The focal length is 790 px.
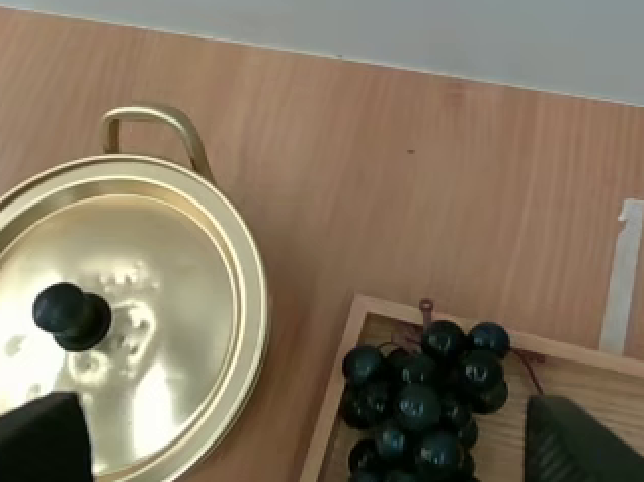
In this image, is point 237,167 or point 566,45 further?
point 237,167

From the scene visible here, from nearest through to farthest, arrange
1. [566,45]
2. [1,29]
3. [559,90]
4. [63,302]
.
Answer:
[63,302]
[566,45]
[559,90]
[1,29]

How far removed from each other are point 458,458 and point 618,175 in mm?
191

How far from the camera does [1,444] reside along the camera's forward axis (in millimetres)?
97

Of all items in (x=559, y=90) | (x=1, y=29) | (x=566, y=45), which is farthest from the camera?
(x=1, y=29)

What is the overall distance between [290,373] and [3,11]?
1.088ft

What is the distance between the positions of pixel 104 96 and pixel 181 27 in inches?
2.59

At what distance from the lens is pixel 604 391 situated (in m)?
0.374

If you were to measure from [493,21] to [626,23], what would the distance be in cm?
6.9

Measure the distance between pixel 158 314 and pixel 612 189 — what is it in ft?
0.810

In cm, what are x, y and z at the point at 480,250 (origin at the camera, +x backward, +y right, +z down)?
(-42.4, 8.7, 0.5)

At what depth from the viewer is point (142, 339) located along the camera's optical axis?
0.362 meters

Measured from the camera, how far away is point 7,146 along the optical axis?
51.1cm

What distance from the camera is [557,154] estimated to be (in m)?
0.433

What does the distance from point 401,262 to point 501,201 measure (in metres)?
0.065

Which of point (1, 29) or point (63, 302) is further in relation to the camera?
point (1, 29)

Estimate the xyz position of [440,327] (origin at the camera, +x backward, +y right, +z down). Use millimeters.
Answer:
(-368, 56, 40)

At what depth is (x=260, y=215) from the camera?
18.08 inches

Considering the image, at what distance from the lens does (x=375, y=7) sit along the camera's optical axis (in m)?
0.424

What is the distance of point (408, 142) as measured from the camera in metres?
0.456

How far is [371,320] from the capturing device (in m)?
0.407

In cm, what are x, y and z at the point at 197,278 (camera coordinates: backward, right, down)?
(-37.2, -5.7, 1.7)
